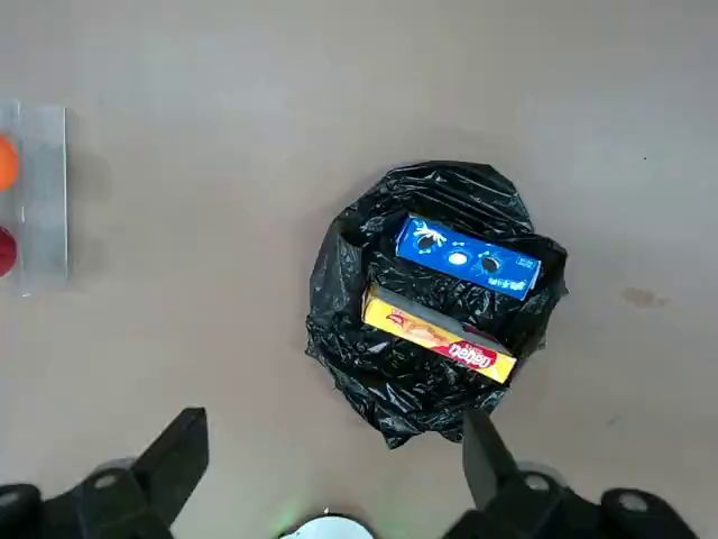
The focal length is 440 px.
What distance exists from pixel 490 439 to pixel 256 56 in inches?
21.31

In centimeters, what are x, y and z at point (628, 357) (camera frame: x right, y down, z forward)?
(39.8, 12.2, 64.2)

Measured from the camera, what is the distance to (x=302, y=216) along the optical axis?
22.90 inches

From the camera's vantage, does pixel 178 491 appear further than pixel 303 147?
No

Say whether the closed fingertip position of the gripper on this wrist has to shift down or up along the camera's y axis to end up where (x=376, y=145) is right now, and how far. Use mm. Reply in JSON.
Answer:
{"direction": "up", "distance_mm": 217}

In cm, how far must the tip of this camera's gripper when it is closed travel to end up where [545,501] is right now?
8.1

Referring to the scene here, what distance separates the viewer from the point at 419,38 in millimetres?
525

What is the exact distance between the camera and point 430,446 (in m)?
0.68

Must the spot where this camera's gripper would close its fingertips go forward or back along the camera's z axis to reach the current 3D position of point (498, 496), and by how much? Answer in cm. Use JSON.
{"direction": "back", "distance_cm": 6.2}

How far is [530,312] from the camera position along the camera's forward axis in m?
0.58

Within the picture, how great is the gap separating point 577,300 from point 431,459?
0.33 meters

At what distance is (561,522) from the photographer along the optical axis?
0.288 feet

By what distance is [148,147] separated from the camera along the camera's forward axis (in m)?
0.56

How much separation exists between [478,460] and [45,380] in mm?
736

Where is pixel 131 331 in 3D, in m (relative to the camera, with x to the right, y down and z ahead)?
(-0.331, 0.081, 0.626)

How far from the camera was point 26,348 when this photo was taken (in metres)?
0.63

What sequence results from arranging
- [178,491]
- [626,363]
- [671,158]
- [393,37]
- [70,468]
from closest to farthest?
[178,491] → [393,37] → [671,158] → [626,363] → [70,468]

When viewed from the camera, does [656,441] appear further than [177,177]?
Yes

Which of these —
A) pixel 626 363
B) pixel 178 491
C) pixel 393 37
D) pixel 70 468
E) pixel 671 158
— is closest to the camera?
pixel 178 491

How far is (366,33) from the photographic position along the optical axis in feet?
1.72

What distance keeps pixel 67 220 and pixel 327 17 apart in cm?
43.0

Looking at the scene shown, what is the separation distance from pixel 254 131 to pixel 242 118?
21 mm

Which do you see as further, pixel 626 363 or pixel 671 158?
pixel 626 363

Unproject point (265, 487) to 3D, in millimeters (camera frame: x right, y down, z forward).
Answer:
(-155, 343, 699)

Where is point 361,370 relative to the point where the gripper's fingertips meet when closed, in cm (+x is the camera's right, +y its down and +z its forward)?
(0.9, 8.2, 46.0)

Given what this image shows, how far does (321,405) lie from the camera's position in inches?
25.98

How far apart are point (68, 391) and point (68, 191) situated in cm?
30.2
